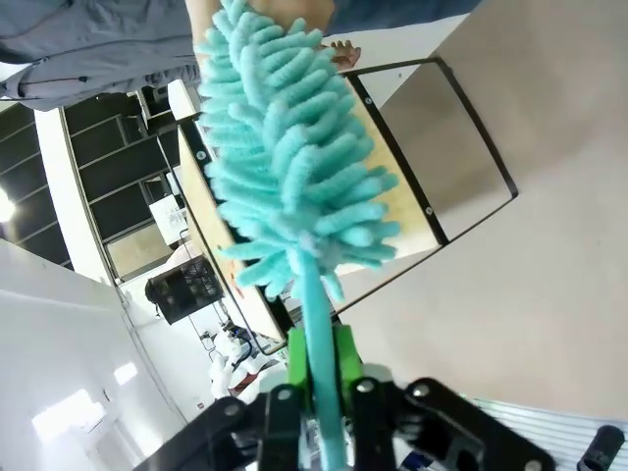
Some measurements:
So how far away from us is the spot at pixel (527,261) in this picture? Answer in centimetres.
Approximately 42.5 cm

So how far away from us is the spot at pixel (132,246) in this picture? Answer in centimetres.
Approximately 559.4 cm

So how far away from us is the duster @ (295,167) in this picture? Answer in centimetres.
Approximately 13.0 cm

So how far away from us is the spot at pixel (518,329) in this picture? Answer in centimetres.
Approximately 48.4 cm

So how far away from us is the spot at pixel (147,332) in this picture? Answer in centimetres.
Approximately 540.5 cm

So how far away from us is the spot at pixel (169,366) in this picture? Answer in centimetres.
Approximately 542.5 cm

